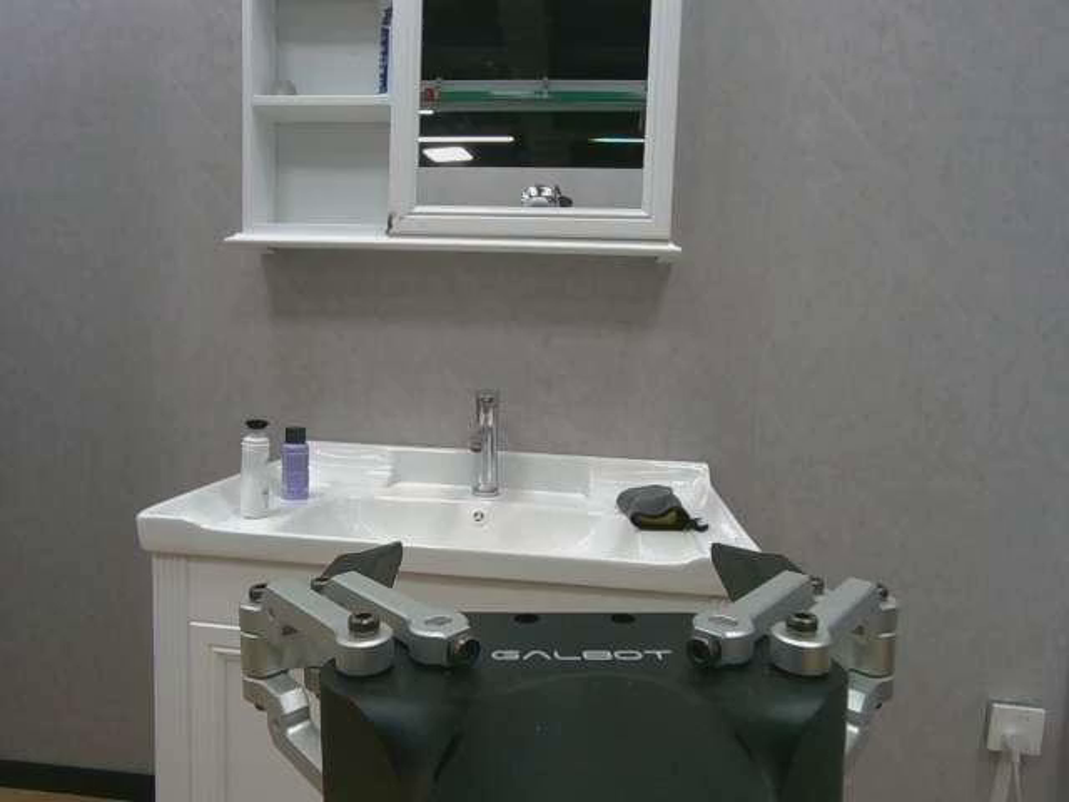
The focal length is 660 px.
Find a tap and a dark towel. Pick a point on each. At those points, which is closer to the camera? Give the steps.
Tap: pixel (488, 400), depth ≈ 115.0 cm
Dark towel: pixel (655, 508), depth ≈ 100.8 cm
Compare the depths: 100.8 < 115.0
Closer: dark towel
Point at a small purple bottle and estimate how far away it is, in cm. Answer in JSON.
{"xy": [294, 450], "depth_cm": 109.3}
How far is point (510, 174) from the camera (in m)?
1.138
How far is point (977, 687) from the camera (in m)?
1.214
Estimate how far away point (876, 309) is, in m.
1.159
